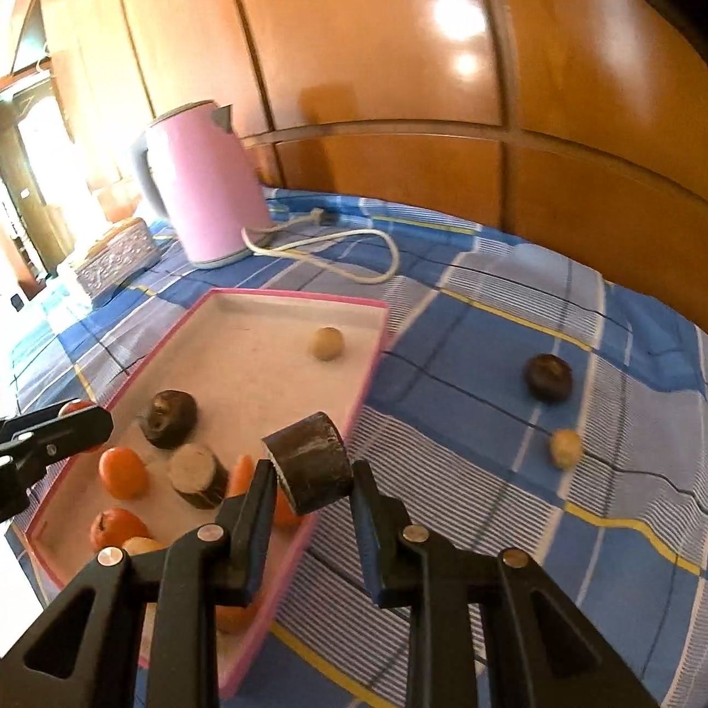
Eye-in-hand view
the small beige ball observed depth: 17 centimetres.
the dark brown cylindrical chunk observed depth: 11 centimetres.
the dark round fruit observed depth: 20 centimetres.
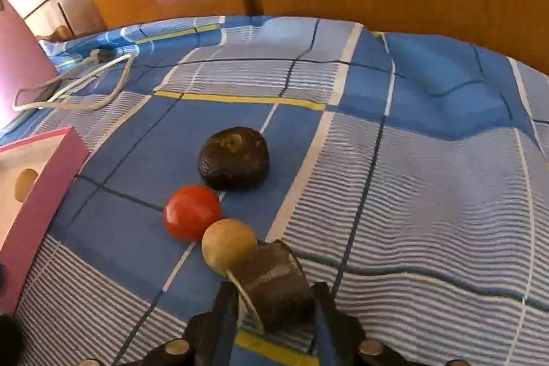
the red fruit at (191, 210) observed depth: 14 centimetres.
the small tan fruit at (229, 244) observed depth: 13 centimetres.
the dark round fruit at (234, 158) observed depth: 16 centimetres.
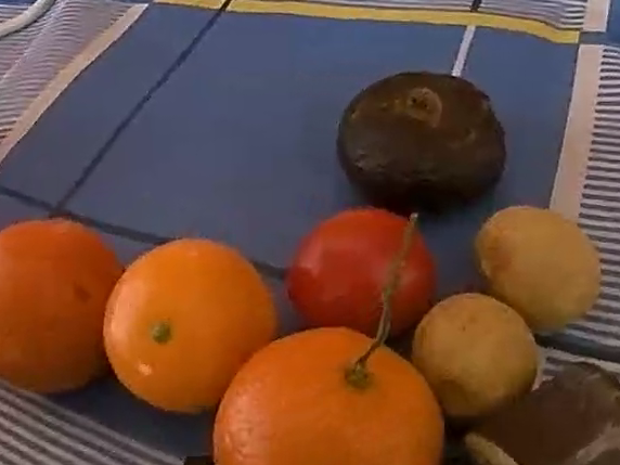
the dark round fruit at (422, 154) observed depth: 15 centimetres.
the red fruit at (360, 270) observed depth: 14 centimetres.
